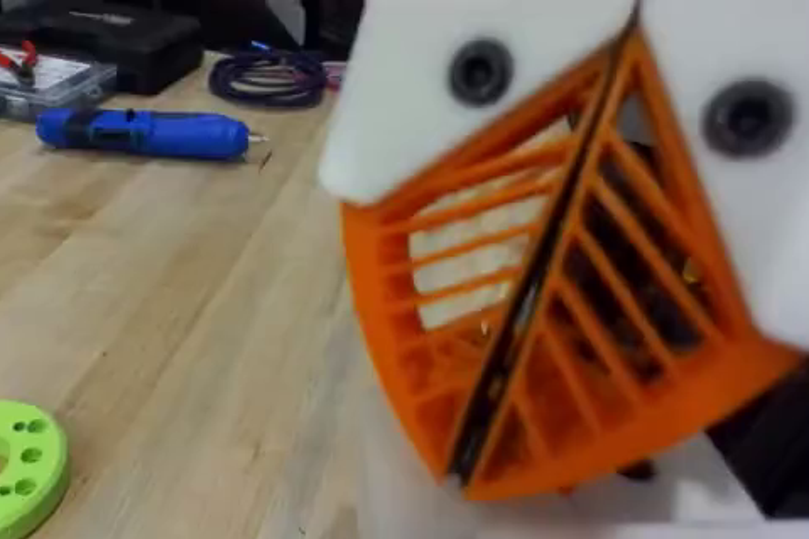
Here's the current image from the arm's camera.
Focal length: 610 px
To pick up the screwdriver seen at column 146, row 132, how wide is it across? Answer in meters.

0.043 m

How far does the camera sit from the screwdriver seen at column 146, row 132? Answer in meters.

0.602 m

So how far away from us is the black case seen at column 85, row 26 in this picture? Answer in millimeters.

763 mm

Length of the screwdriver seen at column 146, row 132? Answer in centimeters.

20.6 cm

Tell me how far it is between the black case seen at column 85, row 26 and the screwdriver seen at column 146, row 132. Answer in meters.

0.271 m

